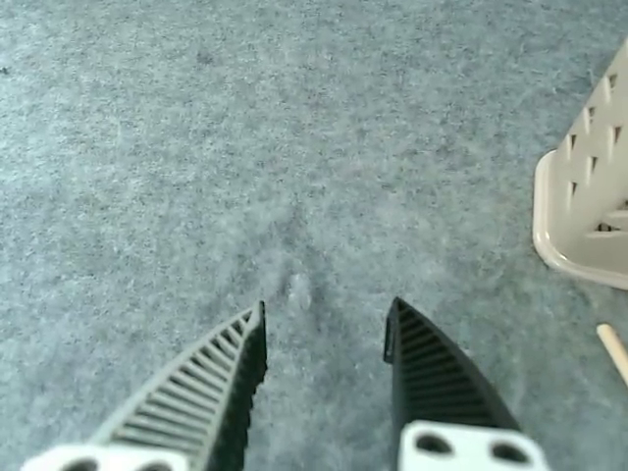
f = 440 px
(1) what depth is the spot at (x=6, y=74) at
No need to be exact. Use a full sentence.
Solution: The range from the camera to the spot at (x=6, y=74) is 28 centimeters.
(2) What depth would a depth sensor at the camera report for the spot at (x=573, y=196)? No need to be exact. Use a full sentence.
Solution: Measured from the camera, the spot at (x=573, y=196) is 18 centimeters away.
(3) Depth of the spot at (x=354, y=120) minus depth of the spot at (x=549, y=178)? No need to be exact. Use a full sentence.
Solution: Along the optical axis, the spot at (x=354, y=120) is offset behind the spot at (x=549, y=178) by 3 centimeters.
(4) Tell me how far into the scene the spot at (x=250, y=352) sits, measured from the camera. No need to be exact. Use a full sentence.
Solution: From the viewpoint of this photo, the spot at (x=250, y=352) is 11 centimeters away.
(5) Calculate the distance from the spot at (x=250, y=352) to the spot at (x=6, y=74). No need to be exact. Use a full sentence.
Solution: The spot at (x=250, y=352) and the spot at (x=6, y=74) are 28 centimeters apart.
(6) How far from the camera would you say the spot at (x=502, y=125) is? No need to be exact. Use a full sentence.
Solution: Looking through the camera, the spot at (x=502, y=125) is about 24 centimeters away.
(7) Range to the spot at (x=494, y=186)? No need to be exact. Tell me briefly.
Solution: The scene depth at the spot at (x=494, y=186) is 22 centimeters.
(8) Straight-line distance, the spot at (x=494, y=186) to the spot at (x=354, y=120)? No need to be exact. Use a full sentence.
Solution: The direct distance between the spot at (x=494, y=186) and the spot at (x=354, y=120) works out to 8 centimeters.
